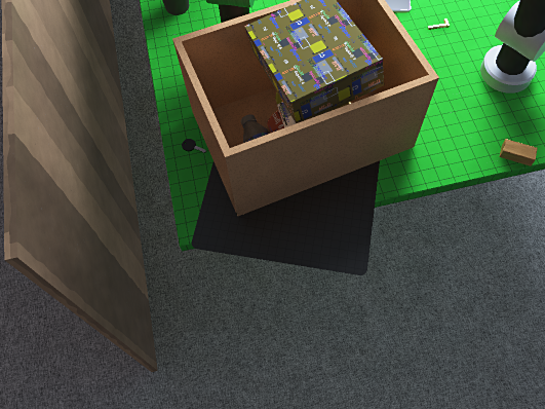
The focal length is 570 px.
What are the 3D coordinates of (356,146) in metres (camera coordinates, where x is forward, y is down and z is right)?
(1.019, -0.105, 0.153)

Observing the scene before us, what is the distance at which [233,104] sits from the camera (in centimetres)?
117.9

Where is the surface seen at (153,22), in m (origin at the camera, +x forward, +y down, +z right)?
(1.289, -0.417, -0.272)

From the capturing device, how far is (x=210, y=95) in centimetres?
113.3

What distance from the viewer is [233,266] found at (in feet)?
6.595

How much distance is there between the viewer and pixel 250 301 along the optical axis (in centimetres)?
195.3

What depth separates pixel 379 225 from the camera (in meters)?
2.058

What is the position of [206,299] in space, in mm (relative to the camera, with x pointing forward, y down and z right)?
(1962, 326, -225)

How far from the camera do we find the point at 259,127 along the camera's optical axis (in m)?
1.090

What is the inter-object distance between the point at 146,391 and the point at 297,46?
1320mm

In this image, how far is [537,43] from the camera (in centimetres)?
103.7

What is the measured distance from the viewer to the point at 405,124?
1025mm

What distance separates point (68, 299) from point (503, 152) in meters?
0.901

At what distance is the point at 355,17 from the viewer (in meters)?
1.104

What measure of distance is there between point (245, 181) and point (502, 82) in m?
0.591
